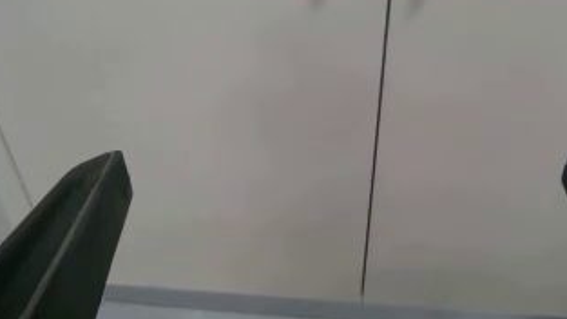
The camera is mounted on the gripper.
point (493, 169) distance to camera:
61 cm.
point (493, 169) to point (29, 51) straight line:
48 cm.
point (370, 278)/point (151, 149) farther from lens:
Point (370, 278).
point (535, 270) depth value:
71 cm.
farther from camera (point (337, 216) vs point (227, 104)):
Point (337, 216).
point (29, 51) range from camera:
57 cm.
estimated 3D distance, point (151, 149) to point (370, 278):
33 cm.
